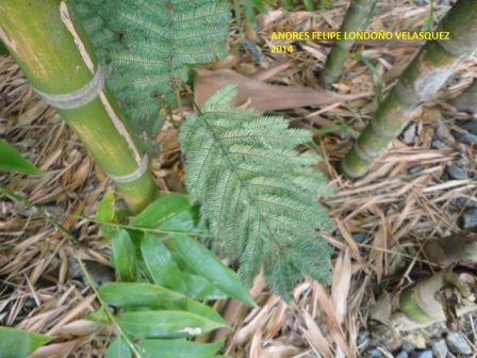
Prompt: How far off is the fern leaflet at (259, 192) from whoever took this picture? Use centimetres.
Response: 89.8

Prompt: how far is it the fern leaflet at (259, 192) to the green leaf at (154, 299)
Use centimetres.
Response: 20.7

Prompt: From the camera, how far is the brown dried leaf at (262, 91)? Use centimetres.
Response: 121.6

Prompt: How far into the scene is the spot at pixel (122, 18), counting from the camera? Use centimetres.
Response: 84.7

